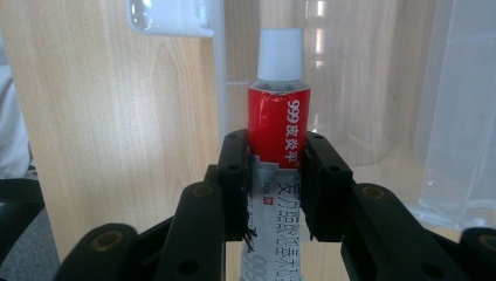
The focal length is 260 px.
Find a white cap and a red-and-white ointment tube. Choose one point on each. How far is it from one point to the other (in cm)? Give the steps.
White cap: at (281, 40), depth ~ 8.2 cm
Red-and-white ointment tube: at (277, 91), depth ~ 8.2 cm
Offset across the image ~ 1.7 cm
Depth offset = 8.2 - 8.2 = 0.0 cm
Distance = sqrt(offset across the image**2 + depth offset**2) = sqrt(1.7**2 + 0.0**2) = 1.7 cm
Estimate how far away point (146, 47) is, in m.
0.219
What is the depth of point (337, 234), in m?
0.081
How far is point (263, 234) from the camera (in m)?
0.094
